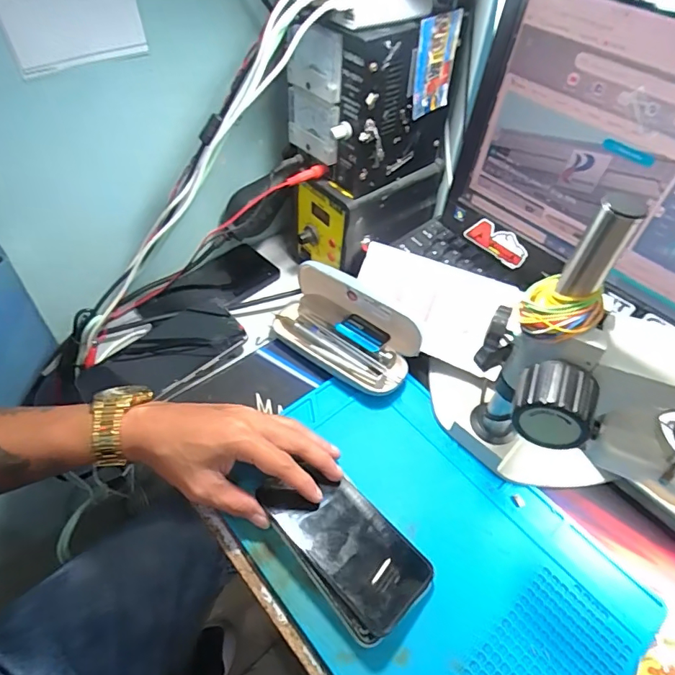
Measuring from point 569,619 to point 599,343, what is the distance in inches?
8.95

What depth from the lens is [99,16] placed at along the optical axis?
0.356 m

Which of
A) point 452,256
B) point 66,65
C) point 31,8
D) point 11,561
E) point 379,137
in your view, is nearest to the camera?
point 31,8

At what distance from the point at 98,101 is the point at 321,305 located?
28.8cm

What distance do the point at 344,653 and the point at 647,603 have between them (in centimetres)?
24.6

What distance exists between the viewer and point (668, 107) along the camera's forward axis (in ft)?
1.091

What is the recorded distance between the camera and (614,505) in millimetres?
432

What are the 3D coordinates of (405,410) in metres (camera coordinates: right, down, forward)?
(0.070, 0.074, 0.481)

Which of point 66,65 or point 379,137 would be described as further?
point 379,137

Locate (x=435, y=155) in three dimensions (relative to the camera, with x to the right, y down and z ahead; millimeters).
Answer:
(113, -210, 534)

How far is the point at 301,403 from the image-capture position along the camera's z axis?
1.573 feet

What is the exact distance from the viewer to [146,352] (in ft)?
1.800

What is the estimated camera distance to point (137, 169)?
0.471m

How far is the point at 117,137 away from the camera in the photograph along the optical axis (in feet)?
1.453

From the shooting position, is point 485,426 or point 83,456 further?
point 485,426

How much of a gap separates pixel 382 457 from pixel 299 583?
0.427ft

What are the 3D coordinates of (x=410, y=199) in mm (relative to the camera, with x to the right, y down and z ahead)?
(86, -160, 542)

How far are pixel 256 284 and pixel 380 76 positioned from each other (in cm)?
28.5

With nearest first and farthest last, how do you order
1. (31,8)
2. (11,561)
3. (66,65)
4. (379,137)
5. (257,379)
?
(31,8)
(66,65)
(379,137)
(257,379)
(11,561)

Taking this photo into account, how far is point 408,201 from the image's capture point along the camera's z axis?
0.541 meters

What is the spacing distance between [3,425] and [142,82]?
0.311 meters

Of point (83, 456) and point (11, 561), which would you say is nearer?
point (83, 456)

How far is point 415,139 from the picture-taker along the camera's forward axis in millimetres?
490
